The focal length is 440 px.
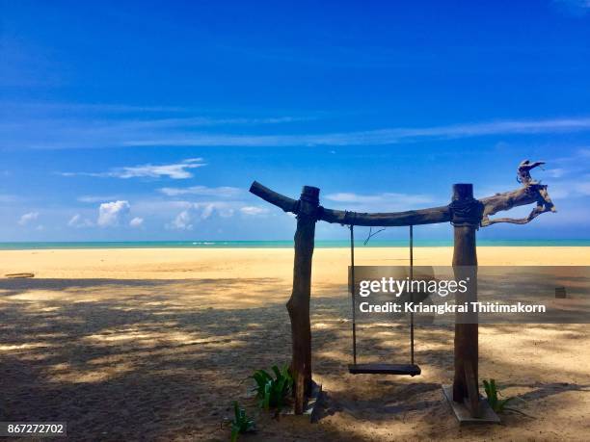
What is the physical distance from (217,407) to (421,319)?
7.43m

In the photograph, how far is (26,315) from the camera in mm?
12797

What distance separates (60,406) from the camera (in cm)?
625

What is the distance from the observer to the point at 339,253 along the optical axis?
151 feet

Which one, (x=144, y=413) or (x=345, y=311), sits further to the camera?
(x=345, y=311)

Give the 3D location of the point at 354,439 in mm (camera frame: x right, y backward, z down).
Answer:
(709, -5297, 2617)

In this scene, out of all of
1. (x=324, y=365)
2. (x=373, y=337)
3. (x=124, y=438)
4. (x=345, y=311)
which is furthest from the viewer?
(x=345, y=311)

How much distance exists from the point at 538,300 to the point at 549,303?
50cm

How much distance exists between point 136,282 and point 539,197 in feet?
60.2

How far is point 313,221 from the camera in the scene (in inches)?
258

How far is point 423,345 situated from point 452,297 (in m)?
7.20

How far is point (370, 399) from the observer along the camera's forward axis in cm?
673

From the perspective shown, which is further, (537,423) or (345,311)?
(345,311)

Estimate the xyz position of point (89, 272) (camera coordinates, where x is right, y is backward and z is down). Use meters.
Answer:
(-12.10, -26.03, 3.00)

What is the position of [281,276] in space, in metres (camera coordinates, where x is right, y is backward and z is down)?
(-0.72, -22.73, 2.87)

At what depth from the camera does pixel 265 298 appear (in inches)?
631

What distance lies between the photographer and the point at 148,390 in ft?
22.4

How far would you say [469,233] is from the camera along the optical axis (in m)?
6.12

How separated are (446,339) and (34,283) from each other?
1825cm

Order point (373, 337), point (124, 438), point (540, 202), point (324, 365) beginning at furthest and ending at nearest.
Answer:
point (373, 337) → point (324, 365) → point (540, 202) → point (124, 438)

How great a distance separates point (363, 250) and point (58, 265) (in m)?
38.9

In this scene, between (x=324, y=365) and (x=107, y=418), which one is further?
(x=324, y=365)

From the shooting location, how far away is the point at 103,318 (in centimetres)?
1232
